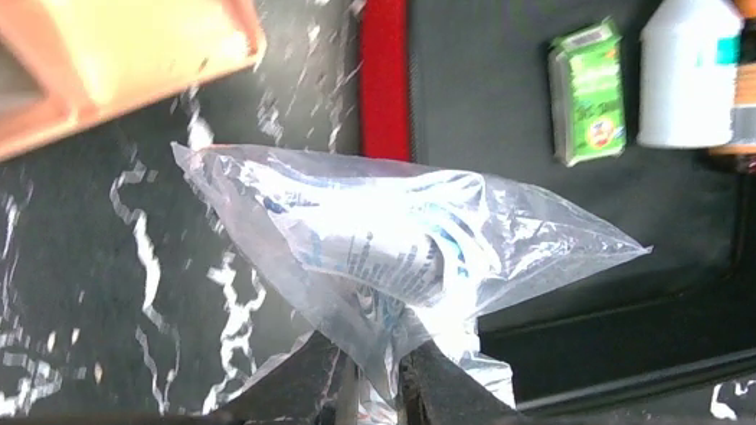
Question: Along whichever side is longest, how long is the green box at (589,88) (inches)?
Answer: Approx. 3 inches

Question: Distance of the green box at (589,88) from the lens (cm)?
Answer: Approx. 29 centimeters

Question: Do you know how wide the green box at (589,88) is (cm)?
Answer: Approx. 4 centimeters

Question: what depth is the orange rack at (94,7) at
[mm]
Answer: Approx. 256 millimeters

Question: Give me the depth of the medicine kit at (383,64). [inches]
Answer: Approx. 10 inches

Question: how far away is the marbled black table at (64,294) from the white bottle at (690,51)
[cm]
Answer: Approx. 34 centimeters

